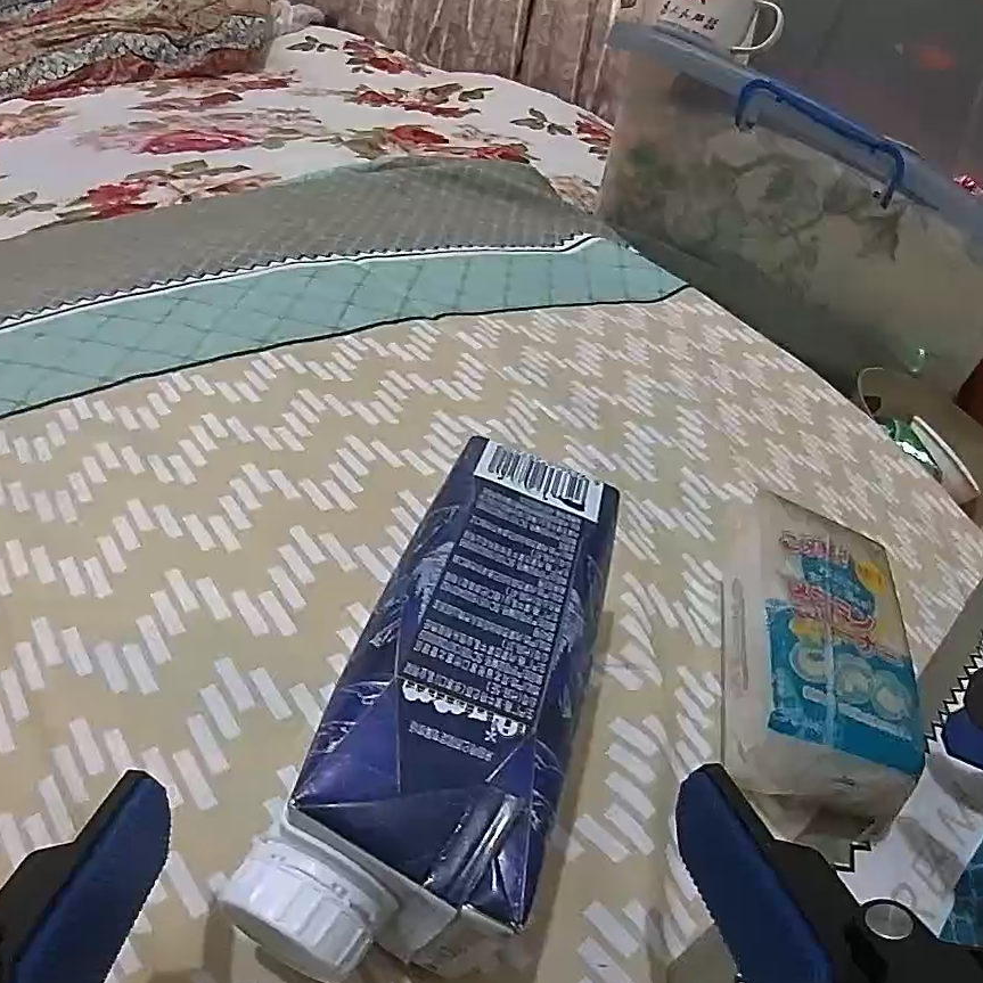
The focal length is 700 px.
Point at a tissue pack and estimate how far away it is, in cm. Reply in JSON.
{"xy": [828, 676], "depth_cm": 17.6}
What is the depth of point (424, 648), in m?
0.134
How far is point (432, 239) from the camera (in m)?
0.424
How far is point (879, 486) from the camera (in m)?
0.333
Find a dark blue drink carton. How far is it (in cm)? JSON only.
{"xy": [481, 676], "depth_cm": 13.3}
